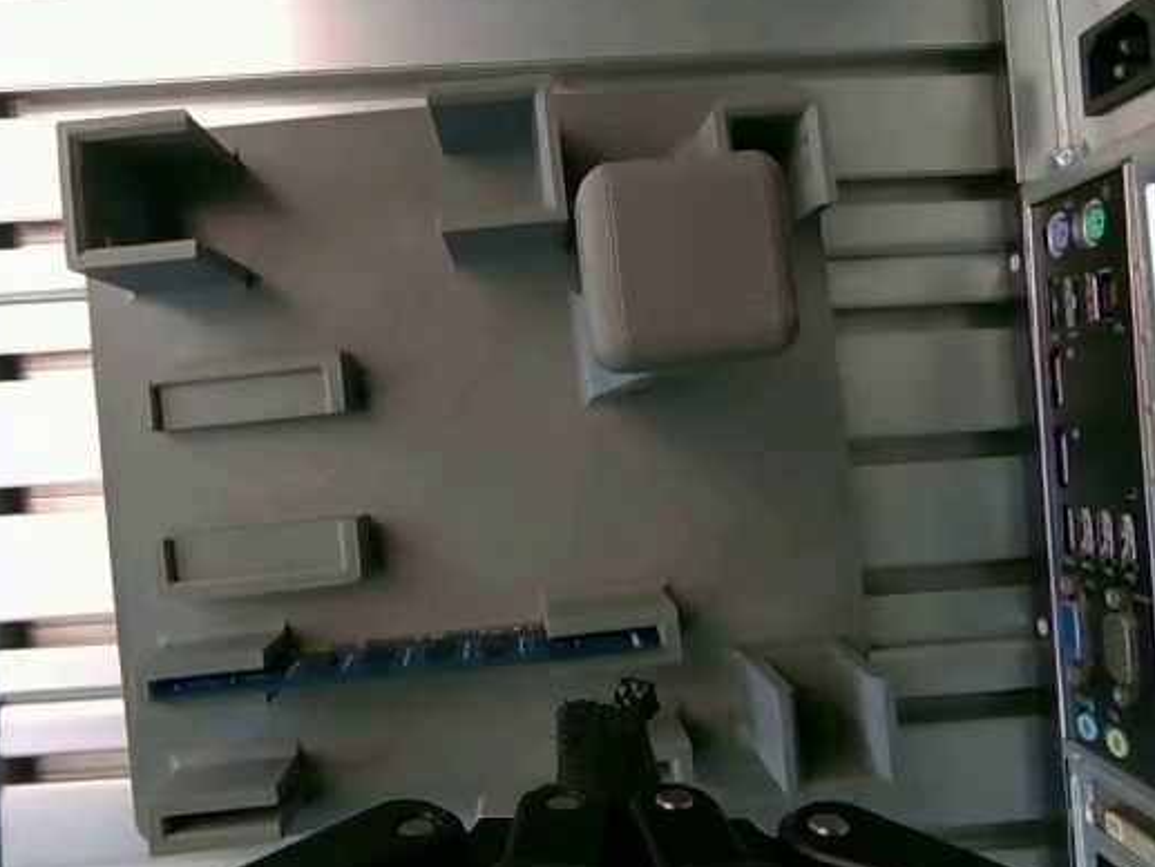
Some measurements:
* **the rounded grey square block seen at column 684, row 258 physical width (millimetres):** 29
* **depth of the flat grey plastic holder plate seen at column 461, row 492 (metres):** 0.26
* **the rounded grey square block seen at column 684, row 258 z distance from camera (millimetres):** 122
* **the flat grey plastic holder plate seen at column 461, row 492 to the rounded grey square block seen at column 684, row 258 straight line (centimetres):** 15
